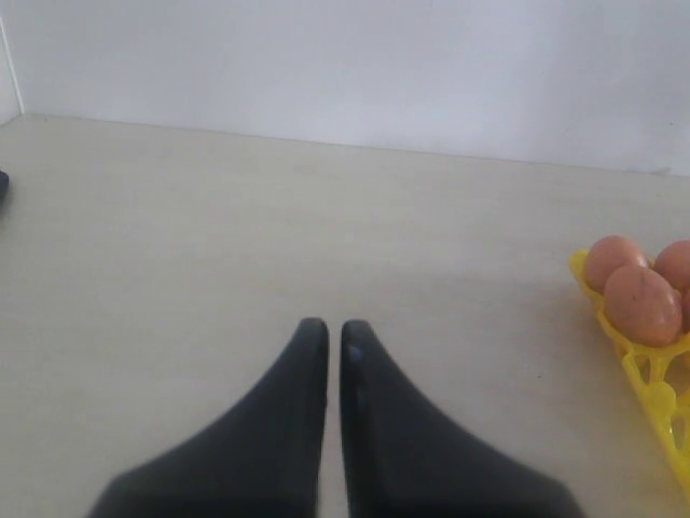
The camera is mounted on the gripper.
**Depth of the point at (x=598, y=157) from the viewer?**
0.660 metres

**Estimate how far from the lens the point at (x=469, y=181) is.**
0.615 metres

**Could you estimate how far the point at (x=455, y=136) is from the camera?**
0.667 metres

